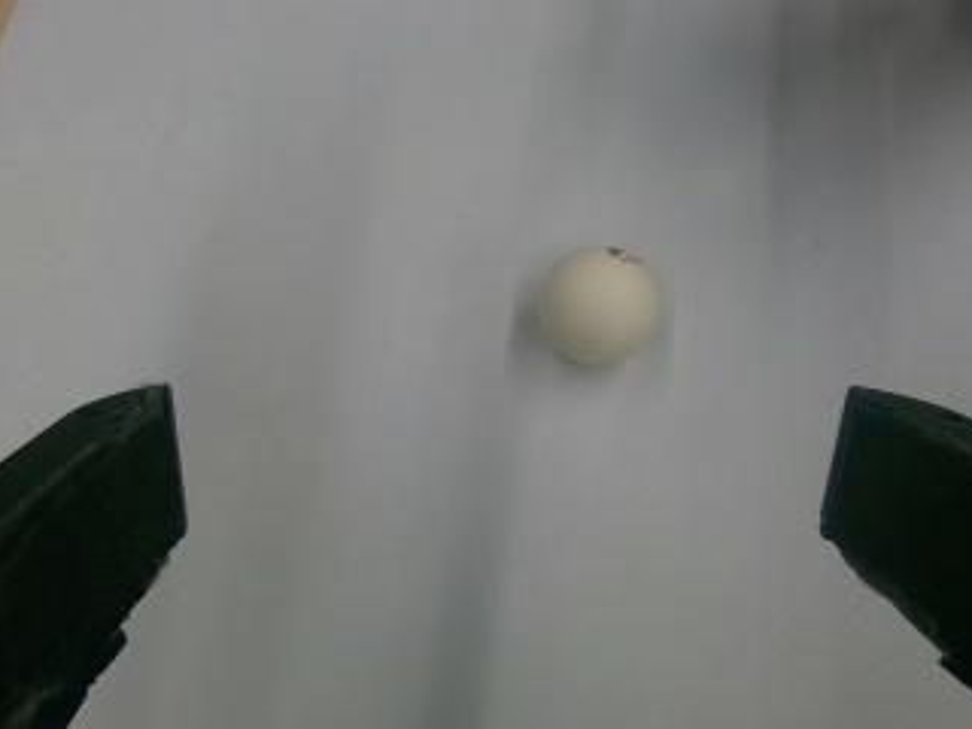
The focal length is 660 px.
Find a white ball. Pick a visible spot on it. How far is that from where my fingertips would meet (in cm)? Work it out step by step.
Where the fingertips would meet: at (503, 402), depth ≈ 11.2 cm
White ball: at (596, 299), depth ≈ 20.7 cm
Forward = object depth - fingertip depth = 20.7 - 11.2 = 9.5 cm
Right of the fingertips ≈ 3.8 cm
Down from the fingertips ≈ -2.7 cm
Straight-line distance = √(forward² + right² + down²) = √(9.5² + 3.8² + (-2.7)²) = 10.6 cm
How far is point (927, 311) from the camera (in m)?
0.232
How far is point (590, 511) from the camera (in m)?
0.225
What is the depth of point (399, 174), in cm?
27.7
